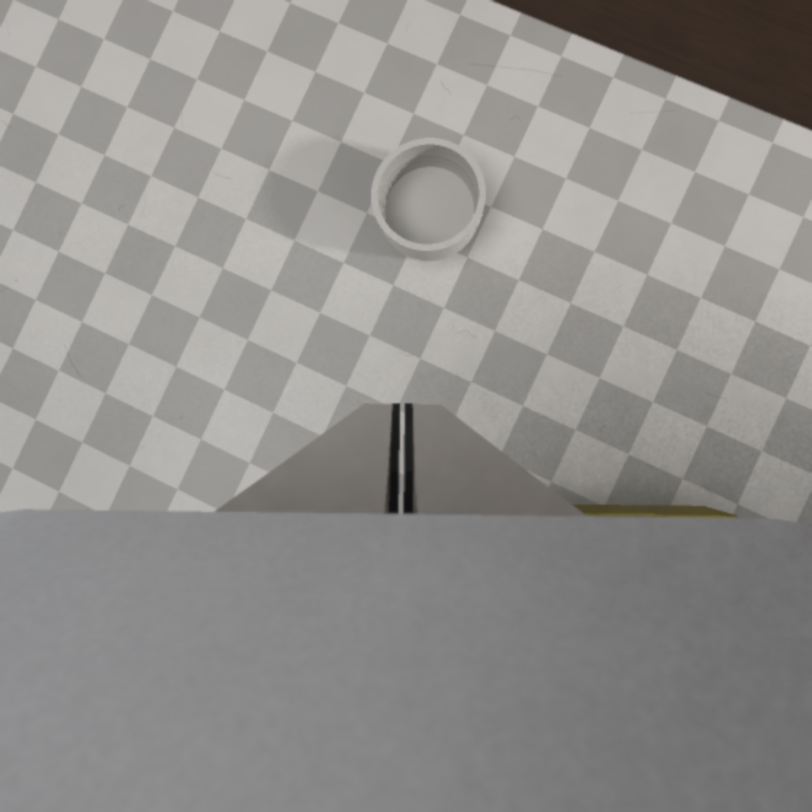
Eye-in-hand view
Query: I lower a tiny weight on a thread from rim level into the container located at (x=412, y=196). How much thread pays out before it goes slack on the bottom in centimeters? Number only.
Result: 2.1
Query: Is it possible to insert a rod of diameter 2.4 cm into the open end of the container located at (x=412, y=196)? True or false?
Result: true
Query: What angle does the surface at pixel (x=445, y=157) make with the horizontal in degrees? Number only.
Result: 86
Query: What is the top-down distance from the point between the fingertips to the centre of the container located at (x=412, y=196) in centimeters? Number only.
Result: 10.8
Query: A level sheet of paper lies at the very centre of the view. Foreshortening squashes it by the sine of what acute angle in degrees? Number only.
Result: 85
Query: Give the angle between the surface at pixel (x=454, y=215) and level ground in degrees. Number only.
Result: 0
